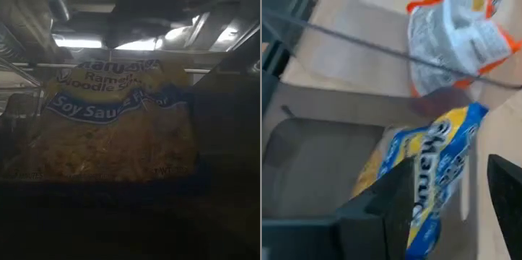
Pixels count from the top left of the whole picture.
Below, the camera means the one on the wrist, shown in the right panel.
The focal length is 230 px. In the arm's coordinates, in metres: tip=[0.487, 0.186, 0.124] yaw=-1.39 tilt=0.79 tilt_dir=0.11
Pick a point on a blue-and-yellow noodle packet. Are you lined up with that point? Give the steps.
Blue-and-yellow noodle packet: pixel (432, 177)
Going straight down, the gripper lands at: (440, 182)
Offset right in the picture ≈ -0.005 m
Offset up in the picture ≈ 0.003 m
Picture right, in the arm's axes = (cos(yaw), sin(yaw)) = (cos(-1.39), sin(-1.39)) = (0.180, -0.984)
Picture up, in the arm's axes = (-sin(yaw), cos(yaw)) = (0.984, 0.180)
Move = offset right × picture right + offset up × picture up = -0.005 × (0.180, -0.984) + 0.003 × (0.984, 0.180) = (0.002, 0.005) m
New position = tip + move = (0.487, 0.186) + (0.002, 0.005) = (0.489, 0.191) m
Distance to move = √(0.002² + 0.005²) = 0.005 m
Lined up (within 0.02 m)? 0.005 < 0.02, so yes
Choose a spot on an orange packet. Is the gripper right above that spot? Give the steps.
Orange packet: pixel (457, 32)
Going straight down, the gripper lands at: (440, 182)
Offset right in the picture ≈ 0.022 m
Offset up in the picture ≈ 0.141 m
Picture right, in the arm's axes = (cos(yaw), sin(yaw)) = (cos(-1.39), sin(-1.39)) = (0.180, -0.984)
Picture up, in the arm's axes = (-sin(yaw), cos(yaw)) = (0.984, 0.180)
Move = offset right × picture right + offset up × picture up = 0.022 × (0.180, -0.984) + 0.141 × (0.984, 0.180) = (0.143, 0.004) m
New position = tip + move = (0.487, 0.186) + (0.143, 0.004) = (0.630, 0.190) m
Distance to move = √(0.143² + 0.004²) = 0.143 m
Lined up (within 0.02 m)? 0.143 ≥ 0.02, so no
